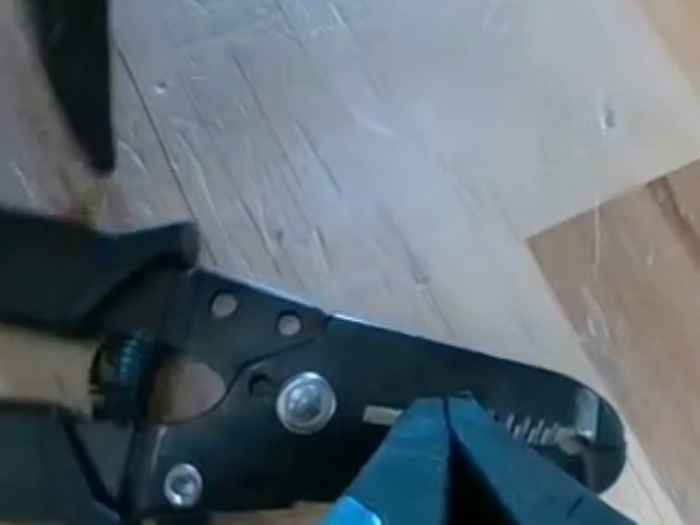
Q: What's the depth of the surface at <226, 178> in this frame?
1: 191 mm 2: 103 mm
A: 2
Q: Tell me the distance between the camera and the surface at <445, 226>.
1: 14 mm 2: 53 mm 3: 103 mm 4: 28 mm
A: 3
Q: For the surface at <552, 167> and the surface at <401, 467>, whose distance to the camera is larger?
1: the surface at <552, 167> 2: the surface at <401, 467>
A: 1
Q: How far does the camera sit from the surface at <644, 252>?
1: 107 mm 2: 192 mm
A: 1
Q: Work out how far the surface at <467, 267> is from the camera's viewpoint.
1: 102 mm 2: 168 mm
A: 1
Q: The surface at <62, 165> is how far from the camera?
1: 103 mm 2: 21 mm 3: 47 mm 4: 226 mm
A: 1
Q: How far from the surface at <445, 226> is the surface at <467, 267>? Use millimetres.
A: 7 mm
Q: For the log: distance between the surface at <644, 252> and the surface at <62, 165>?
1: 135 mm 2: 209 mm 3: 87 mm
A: 3
